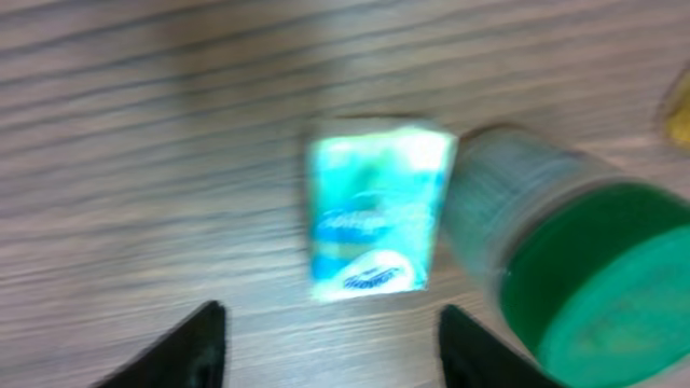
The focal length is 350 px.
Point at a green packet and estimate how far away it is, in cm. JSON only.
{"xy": [380, 162], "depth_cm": 12.5}
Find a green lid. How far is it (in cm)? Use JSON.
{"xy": [595, 291], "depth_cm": 9.2}
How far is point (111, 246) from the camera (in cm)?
14.6
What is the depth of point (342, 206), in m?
0.129
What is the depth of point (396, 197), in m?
0.131
